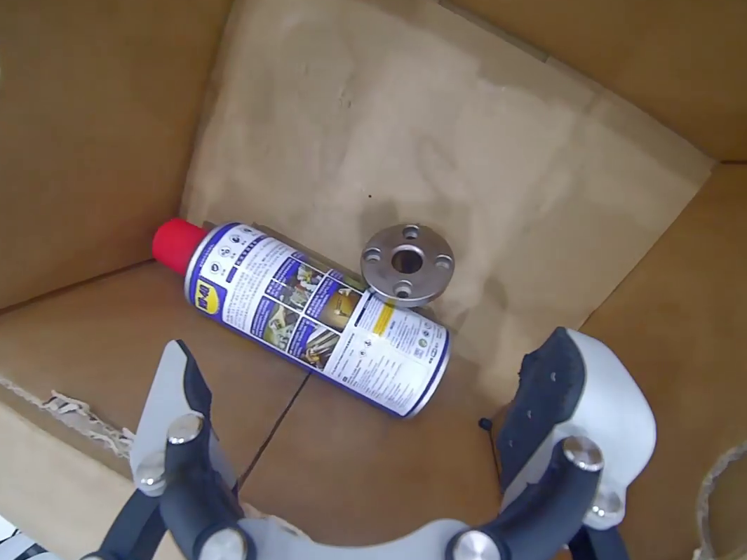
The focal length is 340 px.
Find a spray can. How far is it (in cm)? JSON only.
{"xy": [306, 317], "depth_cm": 18.6}
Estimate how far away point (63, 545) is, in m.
0.169
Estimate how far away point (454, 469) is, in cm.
20.8
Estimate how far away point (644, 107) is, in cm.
16.0
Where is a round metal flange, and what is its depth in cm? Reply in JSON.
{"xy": [408, 264], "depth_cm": 20.4}
